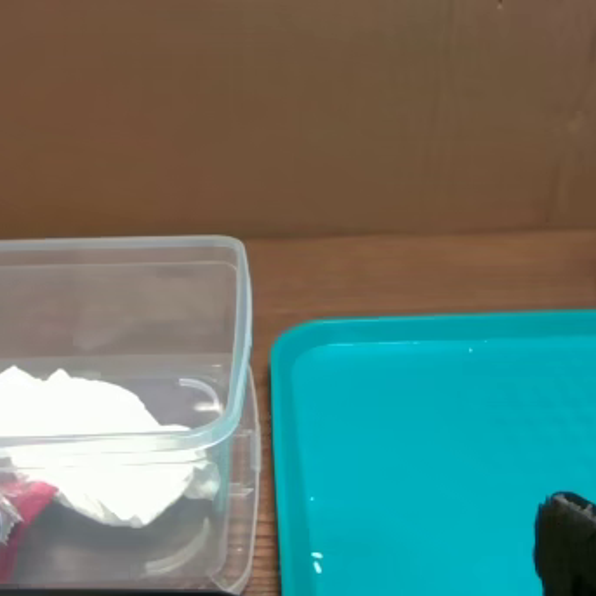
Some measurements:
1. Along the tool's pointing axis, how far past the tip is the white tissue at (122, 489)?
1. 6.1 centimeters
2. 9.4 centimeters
2. 9.4 centimeters
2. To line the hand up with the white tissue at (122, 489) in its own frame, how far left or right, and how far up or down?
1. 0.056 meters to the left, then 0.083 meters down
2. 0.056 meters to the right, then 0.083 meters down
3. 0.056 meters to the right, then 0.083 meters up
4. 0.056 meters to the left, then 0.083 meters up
1. 0.056 meters to the left, then 0.083 meters down
